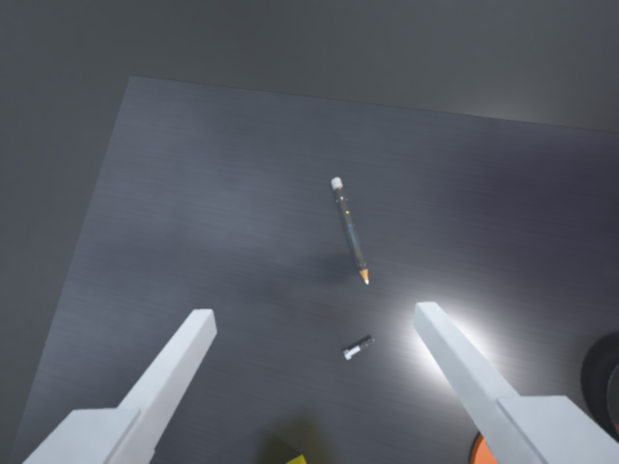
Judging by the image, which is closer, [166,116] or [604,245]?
[604,245]

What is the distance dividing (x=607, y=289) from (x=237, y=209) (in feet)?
1.018

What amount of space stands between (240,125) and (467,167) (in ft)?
0.708

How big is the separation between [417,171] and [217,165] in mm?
189

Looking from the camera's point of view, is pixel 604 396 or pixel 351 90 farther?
pixel 351 90

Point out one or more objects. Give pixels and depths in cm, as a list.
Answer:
- bolt (357, 348): 18.7 cm
- pencil (350, 228): 19.7 cm

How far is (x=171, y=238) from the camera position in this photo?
0.222 metres

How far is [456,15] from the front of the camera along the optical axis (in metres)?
1.059

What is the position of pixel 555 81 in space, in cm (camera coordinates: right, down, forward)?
(104.5, -63.8, 97.4)

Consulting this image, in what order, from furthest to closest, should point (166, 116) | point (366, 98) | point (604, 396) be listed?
point (366, 98) > point (166, 116) > point (604, 396)

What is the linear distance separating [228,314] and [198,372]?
5.6 centimetres

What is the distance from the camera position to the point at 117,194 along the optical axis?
0.234 metres

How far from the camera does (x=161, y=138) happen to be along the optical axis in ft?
0.778

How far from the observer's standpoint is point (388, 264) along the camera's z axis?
0.649 ft

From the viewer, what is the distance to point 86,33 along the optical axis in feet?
4.182

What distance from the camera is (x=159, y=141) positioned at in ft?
0.778

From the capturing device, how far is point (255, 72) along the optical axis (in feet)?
3.713

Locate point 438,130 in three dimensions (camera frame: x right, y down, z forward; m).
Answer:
(0.117, -0.092, 0.208)
